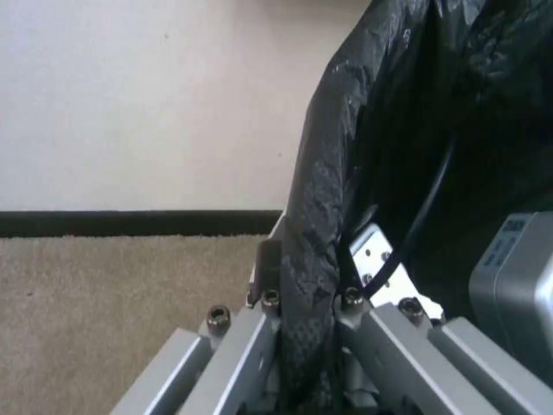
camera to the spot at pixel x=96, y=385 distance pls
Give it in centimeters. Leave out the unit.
45.3
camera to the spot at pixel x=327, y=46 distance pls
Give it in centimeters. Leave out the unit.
45.2
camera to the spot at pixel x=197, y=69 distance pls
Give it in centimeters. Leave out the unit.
45.1
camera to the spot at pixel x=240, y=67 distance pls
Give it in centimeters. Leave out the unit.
45.8
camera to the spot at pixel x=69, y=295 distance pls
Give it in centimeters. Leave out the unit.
53.1
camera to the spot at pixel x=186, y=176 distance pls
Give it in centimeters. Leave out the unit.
56.4
